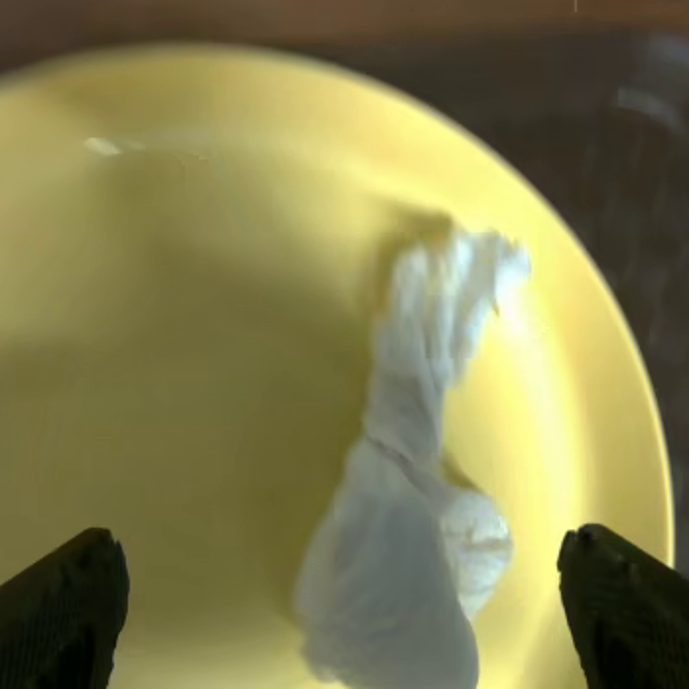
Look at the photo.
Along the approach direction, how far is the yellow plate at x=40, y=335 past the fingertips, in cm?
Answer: 5.5
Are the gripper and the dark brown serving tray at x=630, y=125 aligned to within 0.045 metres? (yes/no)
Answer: no
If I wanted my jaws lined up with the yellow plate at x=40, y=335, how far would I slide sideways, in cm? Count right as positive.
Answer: -6.5
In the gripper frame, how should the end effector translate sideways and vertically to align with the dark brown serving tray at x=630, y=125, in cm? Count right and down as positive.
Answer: (8.9, -4.5)
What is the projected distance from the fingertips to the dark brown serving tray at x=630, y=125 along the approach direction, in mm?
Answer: 131
